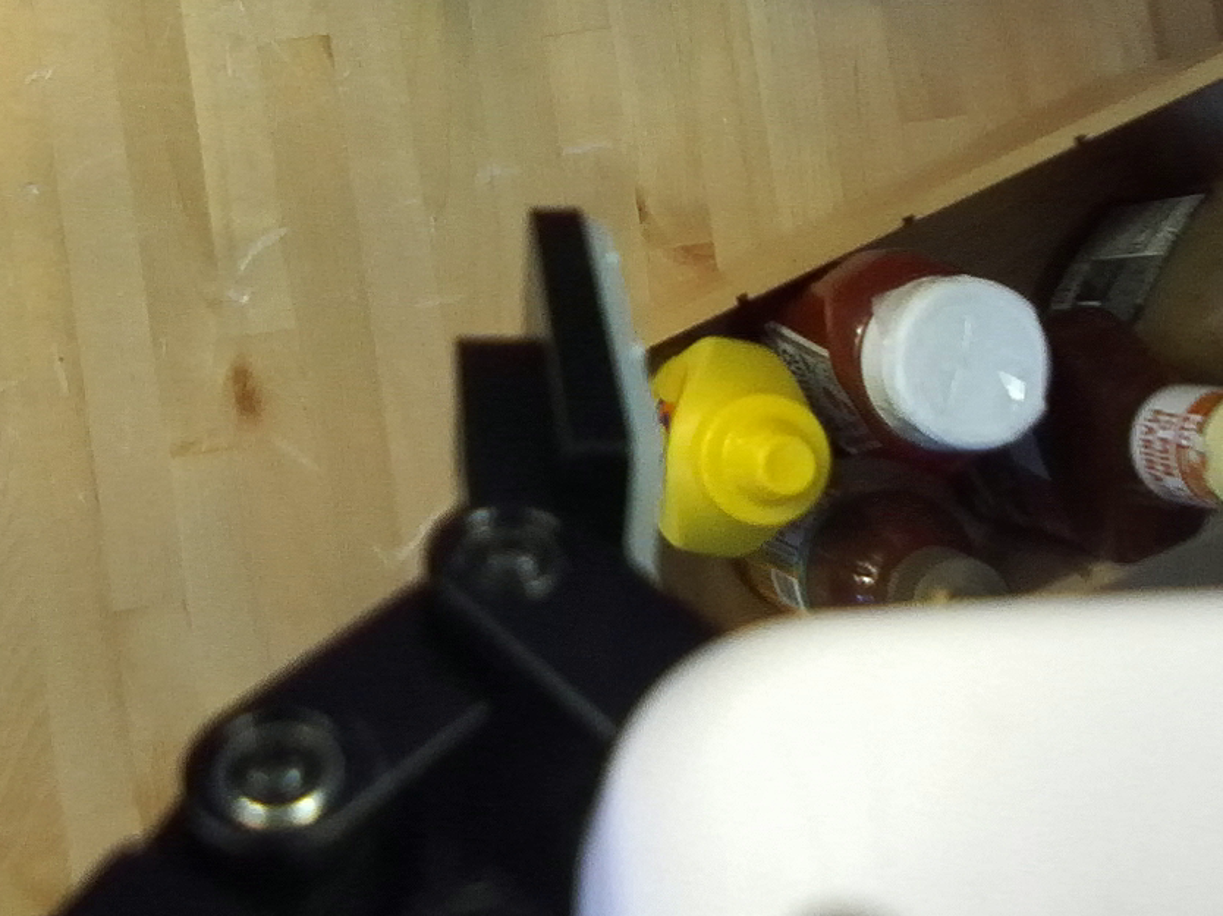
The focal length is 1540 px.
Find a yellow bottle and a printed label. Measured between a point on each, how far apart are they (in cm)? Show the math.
Yellow bottle: pixel (744, 453), depth: about 44.6 cm
Printed label: pixel (1173, 415), depth: about 44.5 cm
Gap in the image plane: about 12.5 cm
Depth gap = 44.6 - 44.5 = 0.1 cm
Distance = sqrt(gap in the image plane^2 + depth gap^2) = sqrt(12.5^2 + 0.1^2) = 12.5 cm
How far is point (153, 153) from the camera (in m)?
0.598
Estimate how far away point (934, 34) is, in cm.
62.7
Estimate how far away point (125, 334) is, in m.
0.592
